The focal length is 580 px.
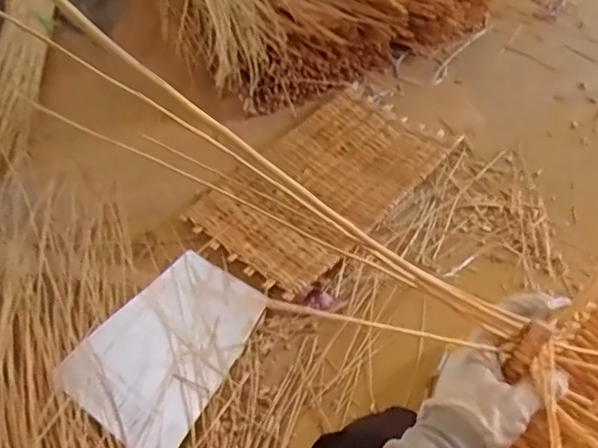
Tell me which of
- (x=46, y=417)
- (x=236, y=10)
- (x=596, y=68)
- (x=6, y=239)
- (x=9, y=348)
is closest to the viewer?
(x=46, y=417)

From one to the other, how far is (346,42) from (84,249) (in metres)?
0.761

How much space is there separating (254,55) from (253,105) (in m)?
0.142

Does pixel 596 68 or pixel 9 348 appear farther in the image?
pixel 596 68

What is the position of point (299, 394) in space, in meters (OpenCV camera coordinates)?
(0.001, 0.281, 0.970)

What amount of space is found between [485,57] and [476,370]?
3.918 ft

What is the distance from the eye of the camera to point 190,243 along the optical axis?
3.789 feet

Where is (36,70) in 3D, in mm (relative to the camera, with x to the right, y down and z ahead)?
(-648, -378, 1434)

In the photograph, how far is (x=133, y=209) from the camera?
3.910 feet

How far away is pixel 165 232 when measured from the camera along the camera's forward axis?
118.1 centimetres

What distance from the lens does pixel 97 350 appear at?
95.1cm

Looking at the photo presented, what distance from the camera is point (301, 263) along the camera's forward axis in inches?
43.06

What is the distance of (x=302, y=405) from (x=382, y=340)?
180 mm

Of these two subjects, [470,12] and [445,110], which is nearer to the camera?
[445,110]

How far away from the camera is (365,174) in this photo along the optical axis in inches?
49.22

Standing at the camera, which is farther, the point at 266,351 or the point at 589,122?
the point at 589,122

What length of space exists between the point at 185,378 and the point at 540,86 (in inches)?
41.33

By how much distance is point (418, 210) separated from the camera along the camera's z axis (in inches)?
46.51

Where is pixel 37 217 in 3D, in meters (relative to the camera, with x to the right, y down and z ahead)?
(-0.516, -0.013, 1.158)

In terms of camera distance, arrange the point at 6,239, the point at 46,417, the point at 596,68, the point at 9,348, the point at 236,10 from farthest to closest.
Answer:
the point at 596,68, the point at 236,10, the point at 6,239, the point at 9,348, the point at 46,417

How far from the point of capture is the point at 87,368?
93.8cm

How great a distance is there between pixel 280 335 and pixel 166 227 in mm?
340

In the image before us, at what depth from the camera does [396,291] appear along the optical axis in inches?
42.67
